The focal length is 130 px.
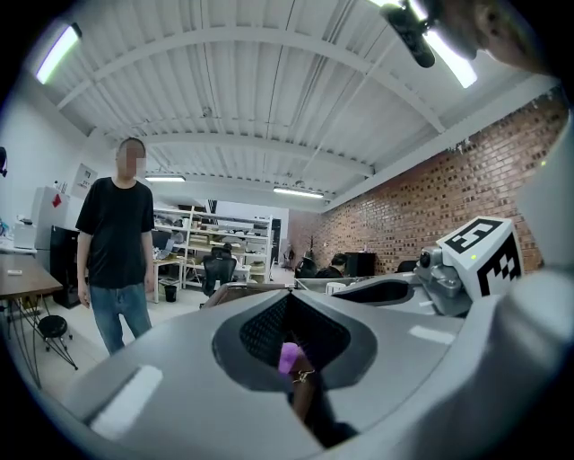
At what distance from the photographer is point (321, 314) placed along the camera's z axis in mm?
68

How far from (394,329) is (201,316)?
0.101m

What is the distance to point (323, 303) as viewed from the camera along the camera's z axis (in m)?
0.078

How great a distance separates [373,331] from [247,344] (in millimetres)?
64

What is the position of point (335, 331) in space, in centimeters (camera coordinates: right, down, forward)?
(2.5, 5.8, 5.9)

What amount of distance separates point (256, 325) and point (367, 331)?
0.190ft

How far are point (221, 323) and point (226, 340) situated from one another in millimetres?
12

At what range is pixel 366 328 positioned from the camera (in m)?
0.052

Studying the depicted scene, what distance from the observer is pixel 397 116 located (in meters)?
1.387

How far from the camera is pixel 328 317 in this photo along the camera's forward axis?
2.50 inches

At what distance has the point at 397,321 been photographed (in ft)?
0.163

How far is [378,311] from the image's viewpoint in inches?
2.42

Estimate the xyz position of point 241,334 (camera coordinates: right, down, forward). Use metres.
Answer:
(-0.023, 0.055, 0.053)

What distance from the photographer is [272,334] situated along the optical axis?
7.6 cm

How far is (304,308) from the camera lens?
0.083 meters

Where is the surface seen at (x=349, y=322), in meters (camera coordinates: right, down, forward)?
(0.031, 0.052, 0.057)
